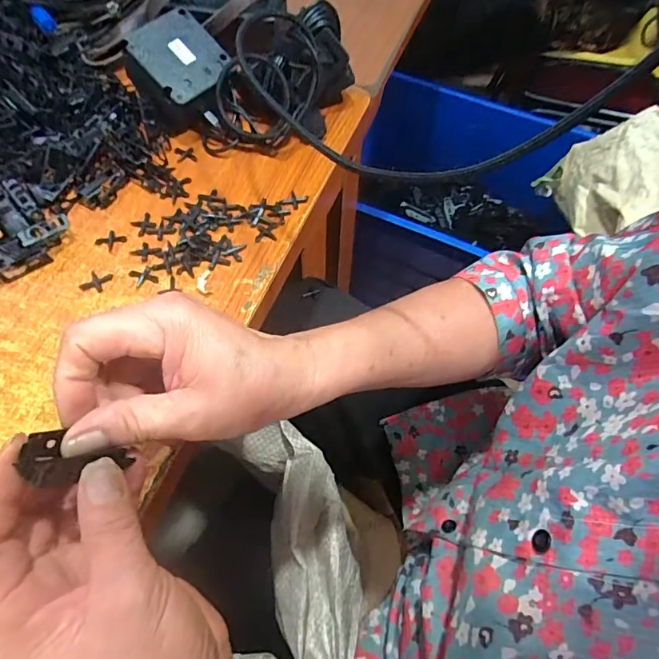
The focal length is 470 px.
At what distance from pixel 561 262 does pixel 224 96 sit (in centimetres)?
32.8

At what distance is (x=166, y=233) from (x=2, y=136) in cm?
17.5

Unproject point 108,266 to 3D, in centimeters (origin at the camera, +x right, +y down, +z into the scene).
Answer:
(-17.4, -4.9, 37.1)

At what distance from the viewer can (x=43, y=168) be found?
15.33 inches

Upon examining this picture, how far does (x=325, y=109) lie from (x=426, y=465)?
1.230ft

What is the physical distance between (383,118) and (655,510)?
1053 mm

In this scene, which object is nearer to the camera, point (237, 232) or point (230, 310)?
point (230, 310)

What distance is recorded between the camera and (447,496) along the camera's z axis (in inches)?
15.91

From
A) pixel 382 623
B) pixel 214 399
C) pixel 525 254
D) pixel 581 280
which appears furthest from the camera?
pixel 382 623

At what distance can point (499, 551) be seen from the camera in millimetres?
283

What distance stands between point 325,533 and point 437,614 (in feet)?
0.36

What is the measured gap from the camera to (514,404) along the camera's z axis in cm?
33.7

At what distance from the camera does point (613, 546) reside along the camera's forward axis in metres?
0.23

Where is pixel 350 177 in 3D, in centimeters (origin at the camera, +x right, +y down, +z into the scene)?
(3.4, -24.5, 75.6)

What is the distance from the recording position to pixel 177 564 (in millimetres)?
605

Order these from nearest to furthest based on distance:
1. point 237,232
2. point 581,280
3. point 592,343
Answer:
point 592,343 < point 581,280 < point 237,232

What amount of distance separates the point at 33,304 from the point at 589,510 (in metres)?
0.39

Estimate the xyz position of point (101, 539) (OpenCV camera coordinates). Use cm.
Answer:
(-9.7, 8.9, 20.0)

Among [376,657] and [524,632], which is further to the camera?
[376,657]

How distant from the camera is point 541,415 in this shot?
0.32 meters

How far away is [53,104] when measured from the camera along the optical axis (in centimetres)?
42.8

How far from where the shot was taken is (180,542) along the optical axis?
2.024ft

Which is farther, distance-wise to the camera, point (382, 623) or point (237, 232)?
point (382, 623)
